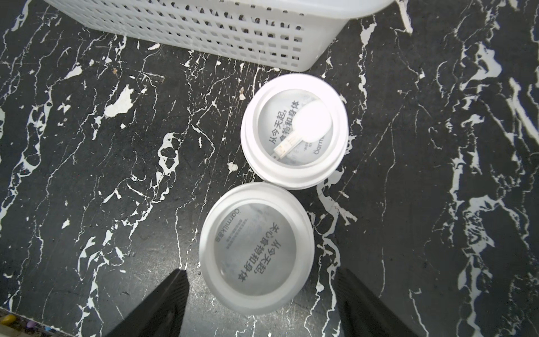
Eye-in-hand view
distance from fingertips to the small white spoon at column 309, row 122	4 inches
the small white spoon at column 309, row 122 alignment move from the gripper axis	right by 1 inch; up by 2 inches
